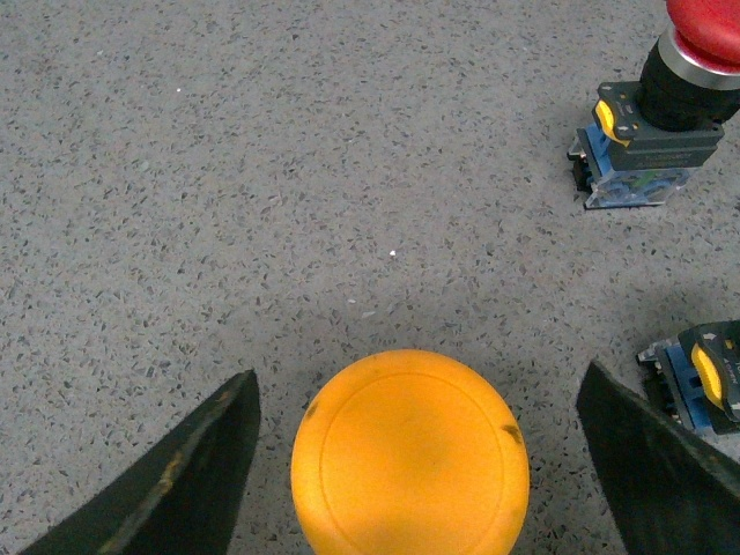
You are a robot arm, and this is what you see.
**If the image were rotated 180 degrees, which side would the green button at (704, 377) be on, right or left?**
Left

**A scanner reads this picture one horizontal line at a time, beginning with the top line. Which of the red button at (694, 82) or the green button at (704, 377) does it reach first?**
The red button

